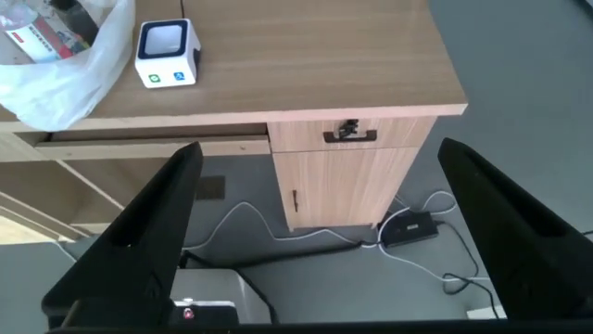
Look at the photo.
**Camera-to-spot at (201,41) range in inches? No need to be exact.**
About 22 inches.

**Distance of the spot at (194,260) from the lens in inches? No need to be exact.**
Roughly 41 inches from the viewpoint.

**Could you estimate how far the spot at (33,299) is from the camera in inches? No need to be exact.**
Somewhere near 36 inches.

